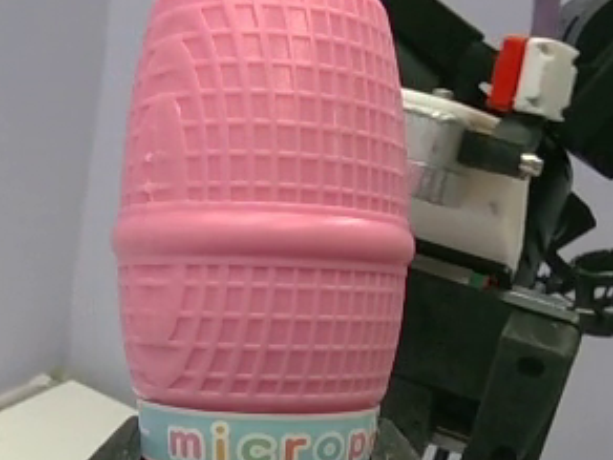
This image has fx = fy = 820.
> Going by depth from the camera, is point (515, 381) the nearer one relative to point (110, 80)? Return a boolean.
True
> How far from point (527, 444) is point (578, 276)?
0.294m or so.
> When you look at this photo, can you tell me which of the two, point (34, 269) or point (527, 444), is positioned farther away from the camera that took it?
point (34, 269)
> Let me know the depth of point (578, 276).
0.516m.
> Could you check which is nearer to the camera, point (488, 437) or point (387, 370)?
Point (387, 370), it seems.
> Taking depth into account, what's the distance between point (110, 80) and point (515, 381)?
roughly 0.744m
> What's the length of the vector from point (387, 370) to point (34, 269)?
Estimated: 0.834m.
